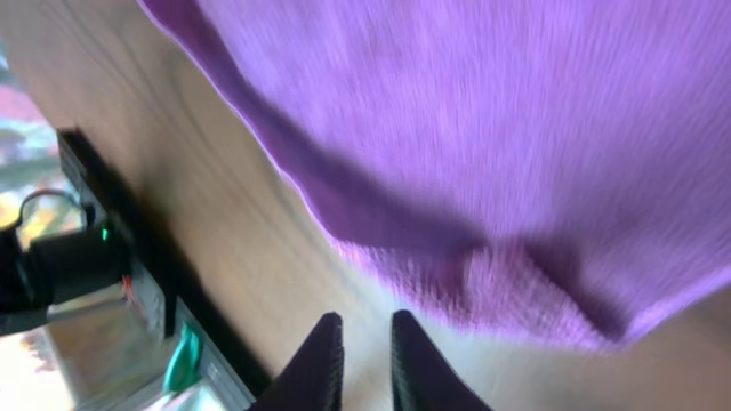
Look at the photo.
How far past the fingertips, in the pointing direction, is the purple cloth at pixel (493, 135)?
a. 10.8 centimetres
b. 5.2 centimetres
b

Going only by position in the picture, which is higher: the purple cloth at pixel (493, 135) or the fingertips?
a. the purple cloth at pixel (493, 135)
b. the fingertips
a

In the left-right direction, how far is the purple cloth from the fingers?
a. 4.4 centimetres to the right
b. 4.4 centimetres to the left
a

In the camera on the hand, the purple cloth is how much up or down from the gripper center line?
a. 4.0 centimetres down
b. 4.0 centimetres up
b

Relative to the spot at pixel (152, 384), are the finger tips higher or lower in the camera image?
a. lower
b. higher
b

